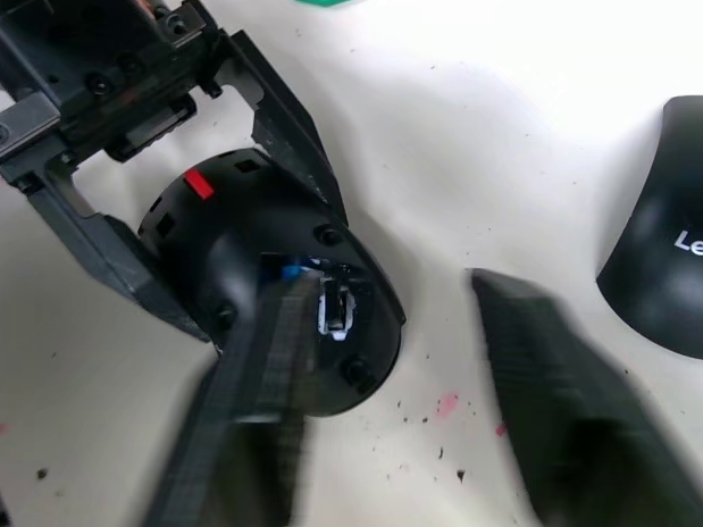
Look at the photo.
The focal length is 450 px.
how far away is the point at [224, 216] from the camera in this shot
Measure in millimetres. 140mm
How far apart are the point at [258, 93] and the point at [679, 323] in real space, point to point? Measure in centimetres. 15.8cm
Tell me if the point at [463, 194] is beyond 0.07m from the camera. yes
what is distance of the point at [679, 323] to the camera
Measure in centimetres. 13.9cm
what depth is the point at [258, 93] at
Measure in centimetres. 15.2cm
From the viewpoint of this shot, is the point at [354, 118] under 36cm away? yes
